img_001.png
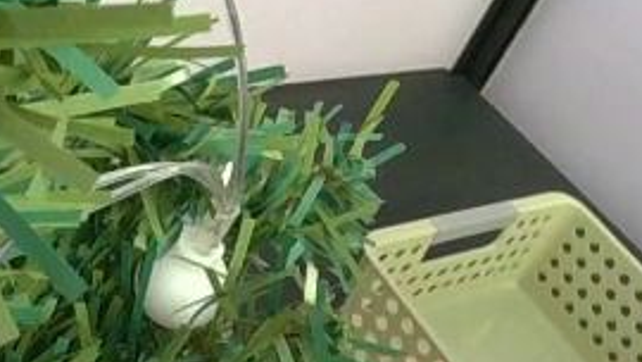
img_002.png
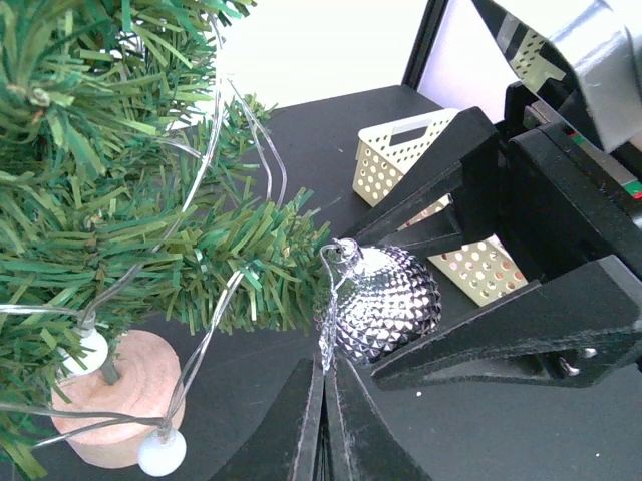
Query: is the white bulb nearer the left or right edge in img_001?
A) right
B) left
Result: B
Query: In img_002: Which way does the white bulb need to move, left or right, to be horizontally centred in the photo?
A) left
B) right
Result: B
